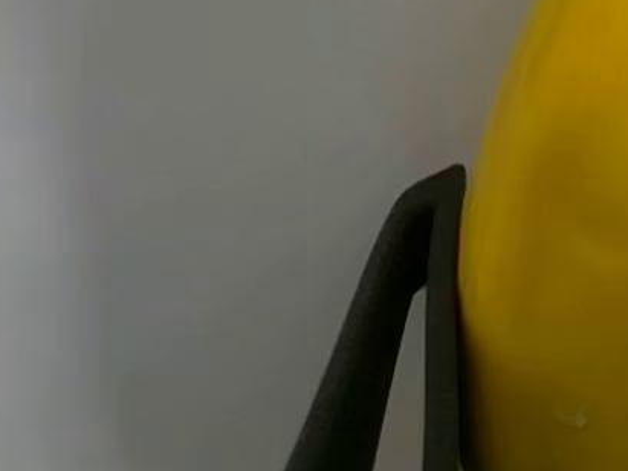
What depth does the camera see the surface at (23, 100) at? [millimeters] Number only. 139
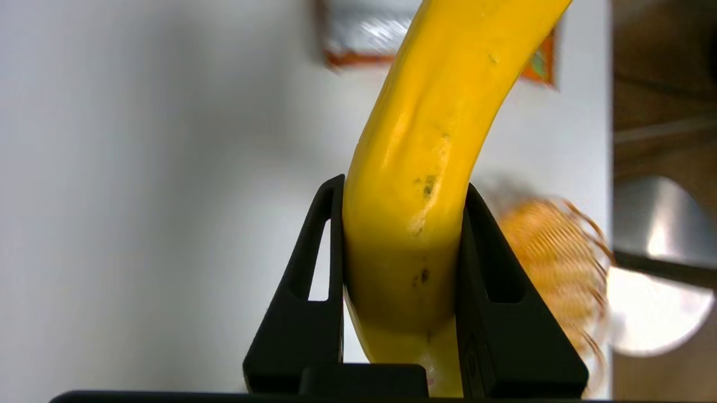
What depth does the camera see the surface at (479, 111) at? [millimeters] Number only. 81
